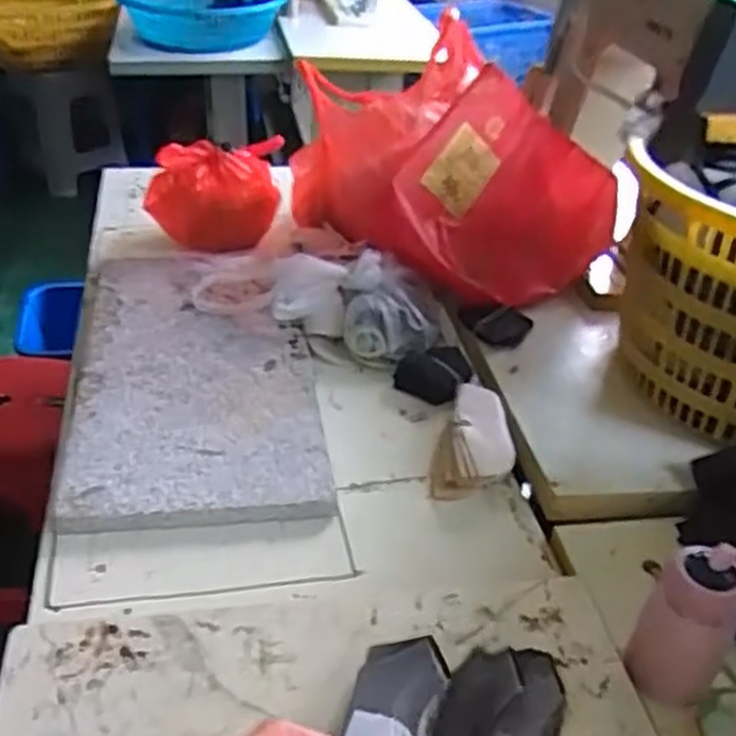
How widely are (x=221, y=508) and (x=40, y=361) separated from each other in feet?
2.703

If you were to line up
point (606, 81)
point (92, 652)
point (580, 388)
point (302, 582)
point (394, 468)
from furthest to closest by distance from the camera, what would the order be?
1. point (606, 81)
2. point (580, 388)
3. point (394, 468)
4. point (302, 582)
5. point (92, 652)

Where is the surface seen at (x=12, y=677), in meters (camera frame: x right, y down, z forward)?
(-0.295, 0.256, 0.678)

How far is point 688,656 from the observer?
704mm

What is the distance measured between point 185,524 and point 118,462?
0.383 ft

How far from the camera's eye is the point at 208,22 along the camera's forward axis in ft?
7.951

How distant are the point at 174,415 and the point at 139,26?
6.318ft

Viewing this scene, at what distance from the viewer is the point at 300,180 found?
4.245ft

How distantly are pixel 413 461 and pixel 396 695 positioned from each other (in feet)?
1.238

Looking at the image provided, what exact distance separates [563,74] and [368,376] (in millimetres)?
677

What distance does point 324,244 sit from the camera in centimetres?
129.8

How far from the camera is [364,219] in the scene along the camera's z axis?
126.7 centimetres

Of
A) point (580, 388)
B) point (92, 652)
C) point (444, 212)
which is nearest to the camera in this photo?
point (92, 652)

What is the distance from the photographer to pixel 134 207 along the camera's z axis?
1563mm

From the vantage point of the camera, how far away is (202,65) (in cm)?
247.4

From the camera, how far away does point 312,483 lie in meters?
0.916

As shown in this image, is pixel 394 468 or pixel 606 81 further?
pixel 606 81

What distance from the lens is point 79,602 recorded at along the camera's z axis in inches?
31.07

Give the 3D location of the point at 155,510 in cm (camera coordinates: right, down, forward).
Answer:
(-22.4, 15.0, 86.9)

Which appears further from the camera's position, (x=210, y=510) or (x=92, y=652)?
(x=210, y=510)

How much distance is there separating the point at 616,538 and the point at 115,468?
55.2 cm

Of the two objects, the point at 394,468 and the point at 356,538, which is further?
the point at 394,468

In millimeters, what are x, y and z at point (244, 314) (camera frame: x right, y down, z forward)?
(-176, -76, 1184)
